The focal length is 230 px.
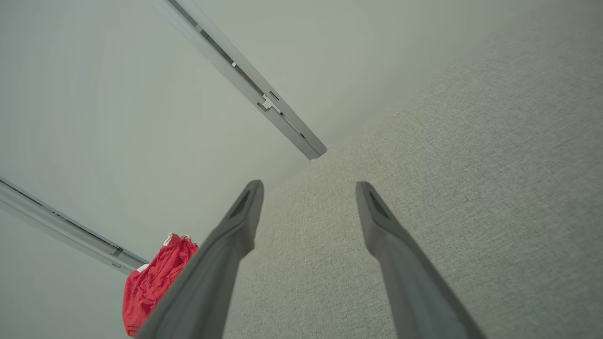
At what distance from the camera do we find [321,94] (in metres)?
0.70

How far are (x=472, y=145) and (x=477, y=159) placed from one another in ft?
0.07

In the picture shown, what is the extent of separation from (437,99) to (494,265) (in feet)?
0.80

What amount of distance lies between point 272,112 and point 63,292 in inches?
42.93

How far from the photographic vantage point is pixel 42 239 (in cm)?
90.1

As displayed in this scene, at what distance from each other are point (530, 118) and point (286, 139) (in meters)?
0.63

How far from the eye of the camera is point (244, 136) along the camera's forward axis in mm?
781

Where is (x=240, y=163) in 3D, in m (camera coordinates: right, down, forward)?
(-0.217, -0.019, 0.833)

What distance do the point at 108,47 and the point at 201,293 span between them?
2.853ft

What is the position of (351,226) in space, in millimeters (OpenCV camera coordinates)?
(57, 68, 271)

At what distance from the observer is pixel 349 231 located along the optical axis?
26.7cm

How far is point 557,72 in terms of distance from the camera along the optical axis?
0.717 ft

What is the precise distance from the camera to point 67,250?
941 millimetres

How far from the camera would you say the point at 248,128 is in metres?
0.76

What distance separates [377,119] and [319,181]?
0.16 meters

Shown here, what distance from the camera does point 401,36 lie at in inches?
24.10

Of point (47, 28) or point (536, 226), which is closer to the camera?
point (536, 226)

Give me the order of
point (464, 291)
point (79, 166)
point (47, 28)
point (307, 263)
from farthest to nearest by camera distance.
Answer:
point (79, 166) > point (47, 28) > point (307, 263) > point (464, 291)

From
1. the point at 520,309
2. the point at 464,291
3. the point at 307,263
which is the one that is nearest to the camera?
the point at 520,309

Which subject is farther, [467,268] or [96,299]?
[96,299]

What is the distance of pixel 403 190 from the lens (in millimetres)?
253

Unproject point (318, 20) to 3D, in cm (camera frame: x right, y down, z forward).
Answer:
(4.2, -38.4, 60.0)

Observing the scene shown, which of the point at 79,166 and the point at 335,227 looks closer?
the point at 335,227
